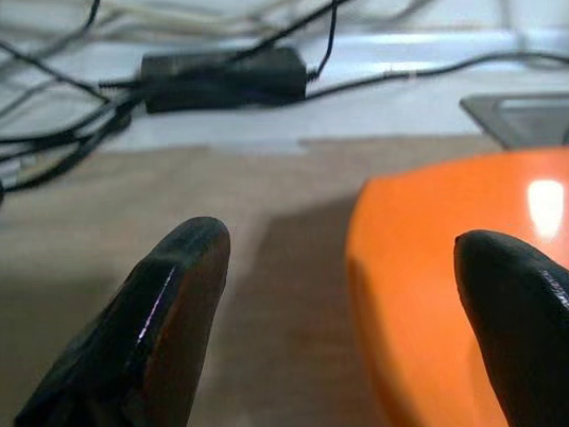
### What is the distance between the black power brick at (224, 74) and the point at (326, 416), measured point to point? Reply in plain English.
Straight line: 274 mm.

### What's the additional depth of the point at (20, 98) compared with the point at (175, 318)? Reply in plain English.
It's 274 mm deeper.

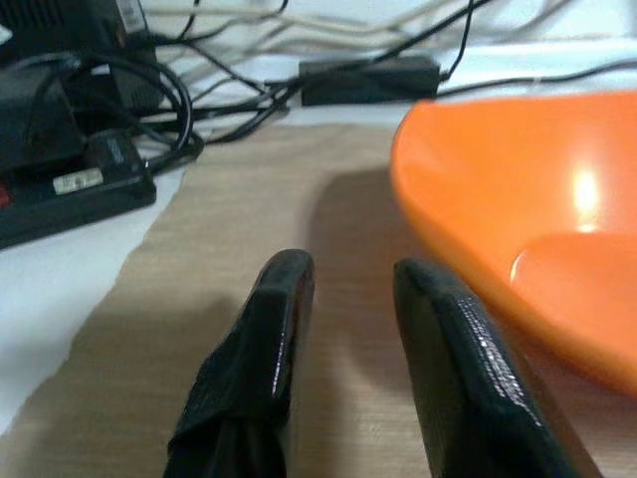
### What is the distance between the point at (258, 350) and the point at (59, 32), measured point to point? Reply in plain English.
Straight line: 371 mm.

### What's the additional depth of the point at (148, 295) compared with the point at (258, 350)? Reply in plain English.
It's 112 mm deeper.

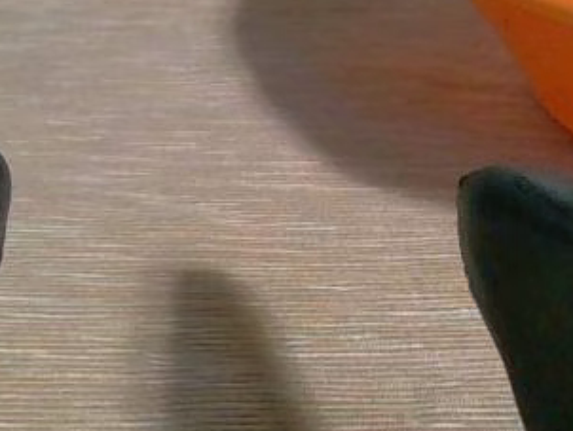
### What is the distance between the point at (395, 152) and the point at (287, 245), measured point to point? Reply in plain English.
Straight line: 49 mm.

